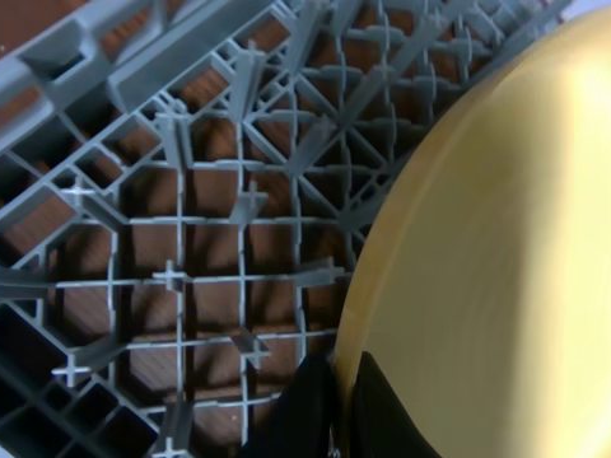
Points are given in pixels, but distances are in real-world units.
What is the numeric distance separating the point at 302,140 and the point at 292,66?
5.6cm

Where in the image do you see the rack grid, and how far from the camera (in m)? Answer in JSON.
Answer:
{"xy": [177, 242], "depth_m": 0.278}

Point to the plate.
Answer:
(559, 255)

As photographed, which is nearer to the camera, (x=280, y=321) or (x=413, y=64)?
(x=280, y=321)

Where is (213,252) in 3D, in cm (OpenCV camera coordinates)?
(-6.2, 1.6, 28.5)

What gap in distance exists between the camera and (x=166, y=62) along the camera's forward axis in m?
0.263

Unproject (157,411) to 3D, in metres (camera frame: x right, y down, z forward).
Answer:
(-0.090, 0.111, 0.256)

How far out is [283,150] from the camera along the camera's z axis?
0.997 feet

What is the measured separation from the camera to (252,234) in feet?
0.958

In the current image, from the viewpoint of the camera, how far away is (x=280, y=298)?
0.950 feet

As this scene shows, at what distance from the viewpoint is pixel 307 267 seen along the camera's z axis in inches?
11.04

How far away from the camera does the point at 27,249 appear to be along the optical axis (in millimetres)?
260

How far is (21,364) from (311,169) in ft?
0.707

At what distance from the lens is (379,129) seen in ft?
1.044

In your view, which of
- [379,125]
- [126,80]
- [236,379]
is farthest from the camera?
[379,125]

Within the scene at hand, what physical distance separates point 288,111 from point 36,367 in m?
0.227

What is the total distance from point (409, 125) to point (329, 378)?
27.5 centimetres

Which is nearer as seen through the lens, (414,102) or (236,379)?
(236,379)

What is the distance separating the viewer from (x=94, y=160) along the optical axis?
0.274m
